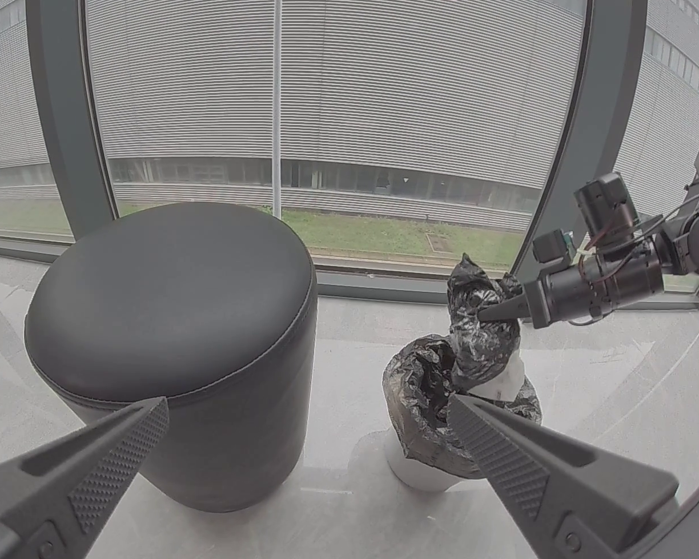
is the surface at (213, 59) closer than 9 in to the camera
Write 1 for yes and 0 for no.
0
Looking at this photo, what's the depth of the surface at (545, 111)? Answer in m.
0.603
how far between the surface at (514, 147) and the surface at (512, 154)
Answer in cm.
2.0
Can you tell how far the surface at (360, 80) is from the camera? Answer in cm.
56.5
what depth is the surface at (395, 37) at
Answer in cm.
50.5
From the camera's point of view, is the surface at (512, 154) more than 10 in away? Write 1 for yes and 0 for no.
1
